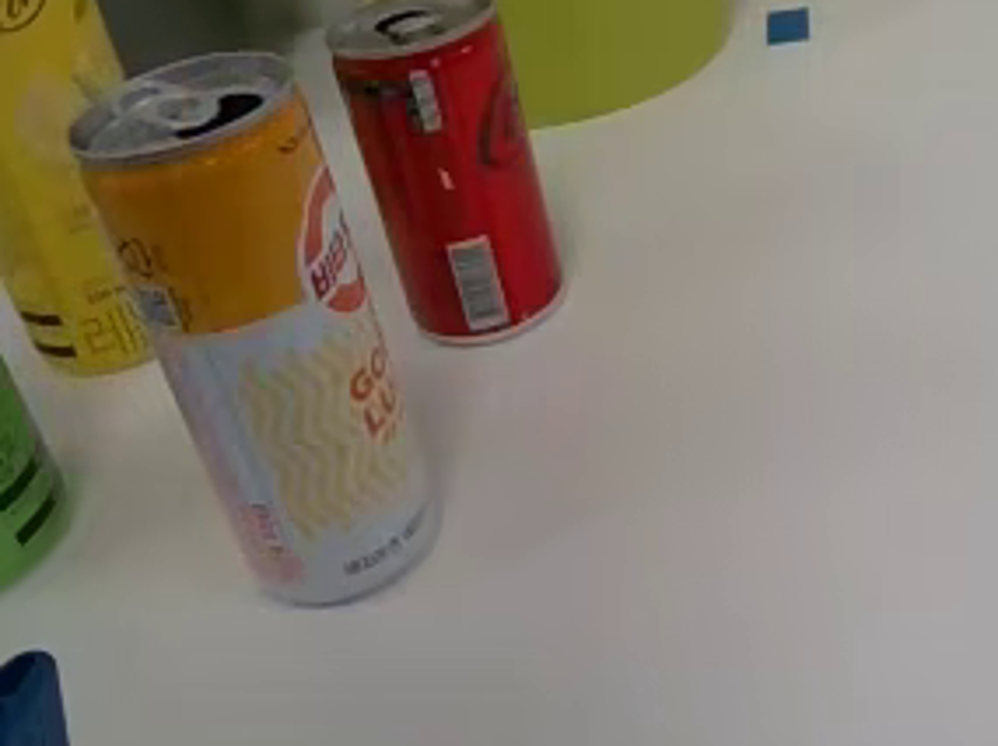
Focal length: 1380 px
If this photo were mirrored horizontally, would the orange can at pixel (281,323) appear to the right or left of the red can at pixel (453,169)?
right
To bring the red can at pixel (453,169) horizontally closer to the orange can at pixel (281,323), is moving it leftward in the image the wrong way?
no
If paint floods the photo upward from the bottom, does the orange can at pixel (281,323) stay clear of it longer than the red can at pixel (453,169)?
no
